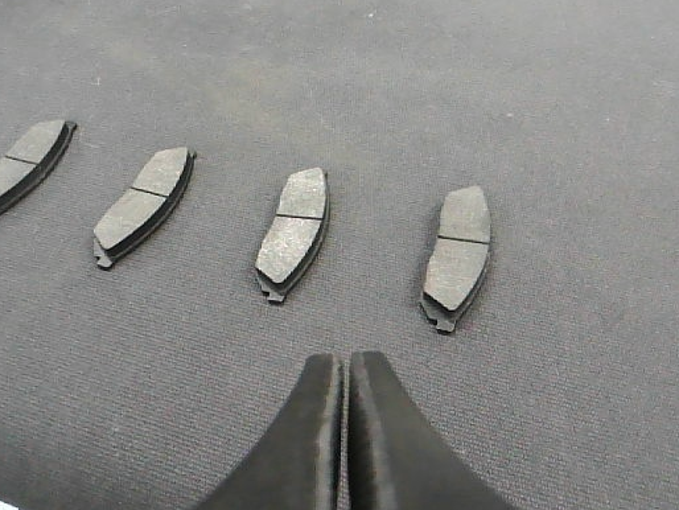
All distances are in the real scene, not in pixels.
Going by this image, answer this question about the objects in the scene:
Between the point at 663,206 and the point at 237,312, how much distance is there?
0.930ft

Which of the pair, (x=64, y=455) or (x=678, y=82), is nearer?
(x=64, y=455)

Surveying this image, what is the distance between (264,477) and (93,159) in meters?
0.468

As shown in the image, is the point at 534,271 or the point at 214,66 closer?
the point at 534,271

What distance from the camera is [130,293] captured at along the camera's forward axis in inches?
16.48

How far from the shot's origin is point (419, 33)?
0.569 m

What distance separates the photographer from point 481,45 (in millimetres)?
552

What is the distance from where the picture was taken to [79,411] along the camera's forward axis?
37.3 centimetres

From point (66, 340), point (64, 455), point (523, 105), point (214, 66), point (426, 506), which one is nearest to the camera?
point (426, 506)

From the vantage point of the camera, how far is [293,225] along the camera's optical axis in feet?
1.403

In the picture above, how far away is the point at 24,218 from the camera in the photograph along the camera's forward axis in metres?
0.467

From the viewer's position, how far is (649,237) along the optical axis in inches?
16.22

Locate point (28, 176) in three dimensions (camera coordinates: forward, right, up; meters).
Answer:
(0.478, -0.226, 0.057)

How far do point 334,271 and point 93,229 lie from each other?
17.5 centimetres

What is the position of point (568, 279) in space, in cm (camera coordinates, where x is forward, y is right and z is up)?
(39.7, 13.9, -1.5)

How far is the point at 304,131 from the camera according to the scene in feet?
1.643

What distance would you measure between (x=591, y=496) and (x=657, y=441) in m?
0.046

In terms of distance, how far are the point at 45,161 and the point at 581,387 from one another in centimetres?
40.0

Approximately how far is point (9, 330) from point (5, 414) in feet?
0.186

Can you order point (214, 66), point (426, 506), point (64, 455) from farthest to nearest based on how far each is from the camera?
point (214, 66)
point (64, 455)
point (426, 506)

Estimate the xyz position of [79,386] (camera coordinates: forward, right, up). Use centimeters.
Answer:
(38.2, -15.0, -7.6)

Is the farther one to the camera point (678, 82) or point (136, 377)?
point (678, 82)

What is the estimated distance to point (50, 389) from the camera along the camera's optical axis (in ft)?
1.256
